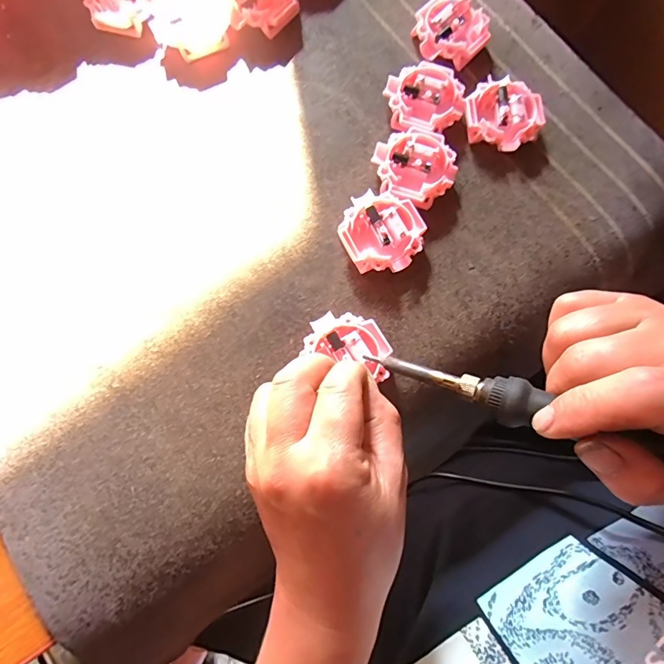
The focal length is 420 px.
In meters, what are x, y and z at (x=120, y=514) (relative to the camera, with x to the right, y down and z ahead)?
(-0.122, 0.105, 0.241)

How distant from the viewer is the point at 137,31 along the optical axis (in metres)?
0.307

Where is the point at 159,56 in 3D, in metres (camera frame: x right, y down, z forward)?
(-0.127, -0.202, 0.306)

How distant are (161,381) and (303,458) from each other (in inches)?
4.78

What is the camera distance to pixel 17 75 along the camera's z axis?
303 millimetres

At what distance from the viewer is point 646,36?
0.637 metres

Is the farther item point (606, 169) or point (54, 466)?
point (606, 169)

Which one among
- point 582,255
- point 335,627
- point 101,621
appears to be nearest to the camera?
point 335,627

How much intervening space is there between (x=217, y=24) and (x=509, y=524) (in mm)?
425

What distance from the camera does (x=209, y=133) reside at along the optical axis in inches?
12.03

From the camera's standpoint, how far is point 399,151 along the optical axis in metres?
0.282

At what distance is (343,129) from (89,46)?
0.653 ft

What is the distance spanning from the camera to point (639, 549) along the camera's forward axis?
0.245m

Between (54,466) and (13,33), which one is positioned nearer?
(54,466)

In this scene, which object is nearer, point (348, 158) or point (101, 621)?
point (101, 621)

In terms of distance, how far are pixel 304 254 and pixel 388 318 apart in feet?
0.229

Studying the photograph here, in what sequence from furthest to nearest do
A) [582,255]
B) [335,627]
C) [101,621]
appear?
[582,255] > [101,621] > [335,627]

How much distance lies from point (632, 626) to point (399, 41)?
39.6 centimetres

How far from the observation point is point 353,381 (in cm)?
20.4

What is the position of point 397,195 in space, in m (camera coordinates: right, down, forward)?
(0.043, -0.089, 0.274)

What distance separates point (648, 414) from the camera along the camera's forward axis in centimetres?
15.0

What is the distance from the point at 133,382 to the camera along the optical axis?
10.18 inches

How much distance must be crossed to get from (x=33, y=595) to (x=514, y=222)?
368 millimetres
